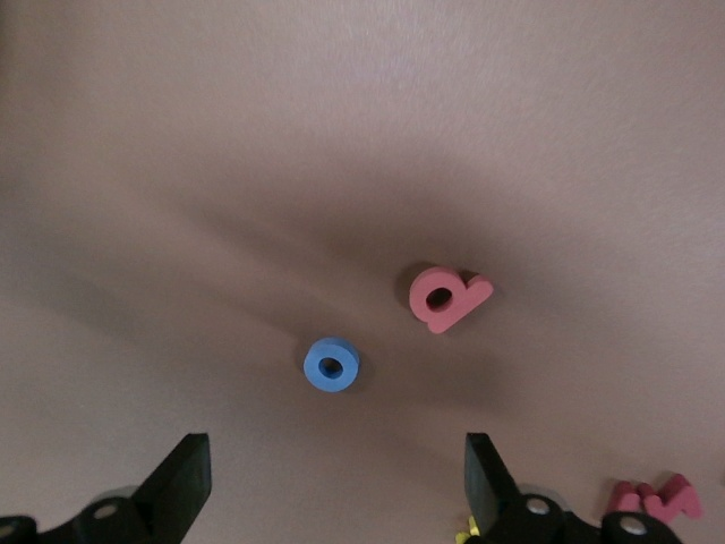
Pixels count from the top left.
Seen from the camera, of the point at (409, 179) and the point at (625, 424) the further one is the point at (625, 424).
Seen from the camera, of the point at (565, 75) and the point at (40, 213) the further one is the point at (40, 213).
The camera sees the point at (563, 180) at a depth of 0.173 m.
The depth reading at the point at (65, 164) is 0.183 m.
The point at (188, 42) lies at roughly 0.164 m from the camera.
